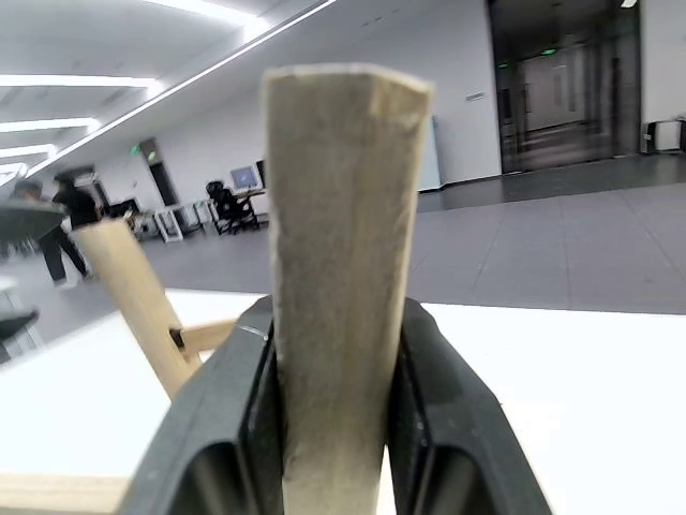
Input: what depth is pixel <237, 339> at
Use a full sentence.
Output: Pixel <237, 339> has a depth from the camera of 6 centimetres.
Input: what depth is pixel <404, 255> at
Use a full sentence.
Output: Pixel <404, 255> has a depth from the camera of 6 centimetres.
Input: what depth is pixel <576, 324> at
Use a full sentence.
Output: Pixel <576, 324> has a depth from the camera of 33 centimetres.
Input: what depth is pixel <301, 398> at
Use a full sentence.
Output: Pixel <301, 398> has a depth from the camera of 6 centimetres.
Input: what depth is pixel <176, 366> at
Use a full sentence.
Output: Pixel <176, 366> has a depth from the camera of 24 centimetres.
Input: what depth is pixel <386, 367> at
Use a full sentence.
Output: Pixel <386, 367> has a depth from the camera of 6 centimetres.
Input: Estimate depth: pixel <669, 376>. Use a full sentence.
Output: Seen from the camera, pixel <669, 376> lies at a depth of 25 centimetres.
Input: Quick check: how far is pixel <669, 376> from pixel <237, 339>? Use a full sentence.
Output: The 3D distance between pixel <669, 376> and pixel <237, 339> comes to 34 centimetres.
